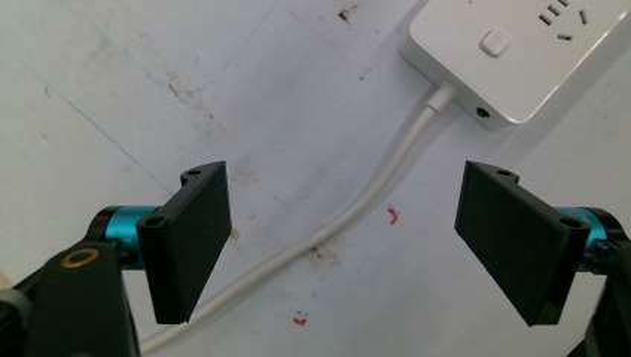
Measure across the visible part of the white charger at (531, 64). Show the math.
Actual size ≈ 12.3 cm
Edge pixels: (412, 64), (609, 64)
Apparent size = 609 − 412 = 197 px
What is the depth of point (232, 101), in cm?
21.8
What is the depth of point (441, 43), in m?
0.180
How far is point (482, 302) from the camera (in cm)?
21.1
